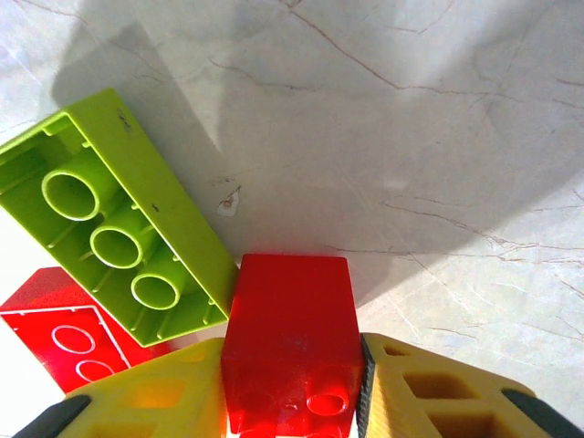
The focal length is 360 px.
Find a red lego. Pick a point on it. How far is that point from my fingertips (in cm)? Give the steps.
Where the fingertips would meet: at (293, 355), depth ≈ 9.3 cm
Red lego: at (290, 315), depth ≈ 8.8 cm
Ahead = object depth - fingertip depth = 8.8 - 9.3 = -0.5 cm
Right of the fingertips ≈ -0.1 cm
Down from the fingertips ≈ -1.2 cm
Distance = sqrt(ahead^2 + right^2 + down^2) = sqrt((-0.5)^2 + (-0.1)^2 + (-1.2)^2) = 1.3 cm
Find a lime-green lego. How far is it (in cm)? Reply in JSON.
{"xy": [119, 224], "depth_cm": 8.5}
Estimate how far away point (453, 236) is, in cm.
10.6
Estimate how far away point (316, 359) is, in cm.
7.7
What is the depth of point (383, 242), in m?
0.109
